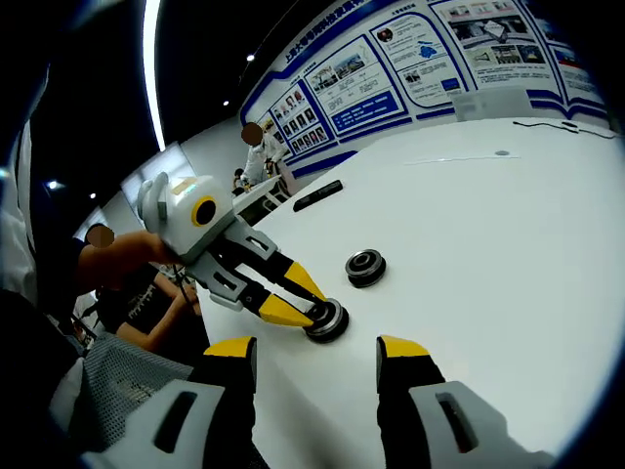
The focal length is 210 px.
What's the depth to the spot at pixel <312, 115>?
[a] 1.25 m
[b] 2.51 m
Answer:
[b]
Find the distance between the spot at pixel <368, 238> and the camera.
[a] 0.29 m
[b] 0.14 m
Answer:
[a]
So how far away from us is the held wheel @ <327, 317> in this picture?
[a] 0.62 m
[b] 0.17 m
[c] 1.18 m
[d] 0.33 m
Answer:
[b]
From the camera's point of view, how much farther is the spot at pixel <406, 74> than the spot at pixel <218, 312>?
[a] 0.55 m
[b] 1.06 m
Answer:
[b]
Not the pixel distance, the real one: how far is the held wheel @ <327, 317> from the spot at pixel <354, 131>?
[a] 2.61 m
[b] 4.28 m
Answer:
[a]
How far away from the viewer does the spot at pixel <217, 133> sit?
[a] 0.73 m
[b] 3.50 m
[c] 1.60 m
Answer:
[b]
